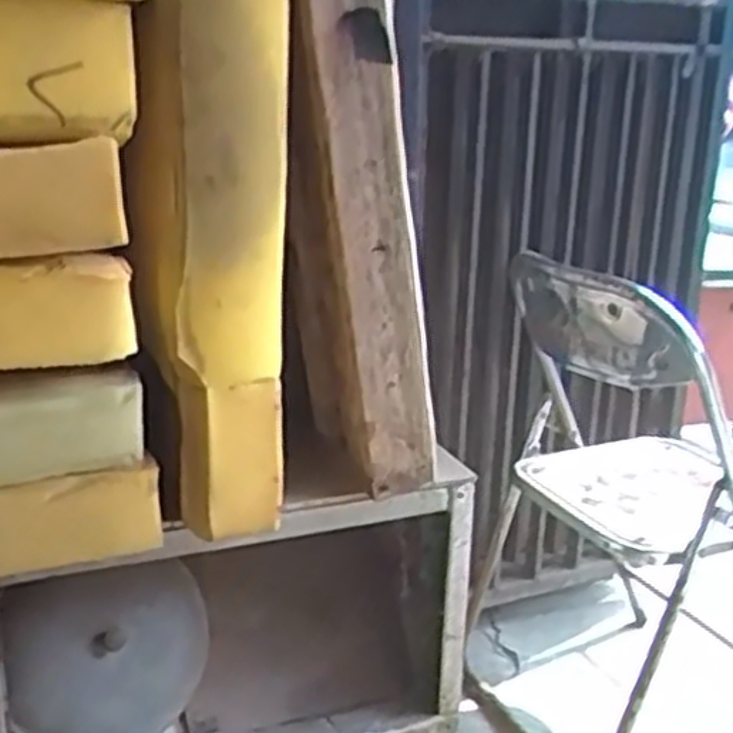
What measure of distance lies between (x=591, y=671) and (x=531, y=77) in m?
1.116

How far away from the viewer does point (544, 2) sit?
1781mm

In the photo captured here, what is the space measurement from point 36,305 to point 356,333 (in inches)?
14.72

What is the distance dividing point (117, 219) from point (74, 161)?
0.206 ft

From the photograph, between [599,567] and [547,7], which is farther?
[599,567]

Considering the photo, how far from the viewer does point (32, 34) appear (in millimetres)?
799

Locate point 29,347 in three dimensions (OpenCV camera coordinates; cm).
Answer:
(-32.0, -1.7, 88.9)

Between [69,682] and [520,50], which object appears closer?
[69,682]

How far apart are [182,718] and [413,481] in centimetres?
45.5

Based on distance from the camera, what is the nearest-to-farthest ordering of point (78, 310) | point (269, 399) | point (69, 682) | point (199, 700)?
point (78, 310) → point (269, 399) → point (69, 682) → point (199, 700)

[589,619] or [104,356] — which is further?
[589,619]

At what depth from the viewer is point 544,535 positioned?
2034 millimetres

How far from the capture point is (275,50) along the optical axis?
34.43 inches

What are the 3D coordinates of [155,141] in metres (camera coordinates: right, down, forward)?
(-0.198, -0.211, 0.884)

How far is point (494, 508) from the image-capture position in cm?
183.6

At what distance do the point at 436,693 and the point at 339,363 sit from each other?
51.5 centimetres

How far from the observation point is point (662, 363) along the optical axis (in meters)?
1.367

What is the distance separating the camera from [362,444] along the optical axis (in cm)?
115.2

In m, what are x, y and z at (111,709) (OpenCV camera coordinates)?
(-0.321, 0.433, 1.173)

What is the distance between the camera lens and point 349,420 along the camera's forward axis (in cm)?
116.6

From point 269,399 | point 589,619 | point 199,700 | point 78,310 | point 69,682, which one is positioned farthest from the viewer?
point 589,619

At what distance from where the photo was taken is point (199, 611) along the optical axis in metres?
1.225

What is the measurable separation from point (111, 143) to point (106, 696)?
70.1cm
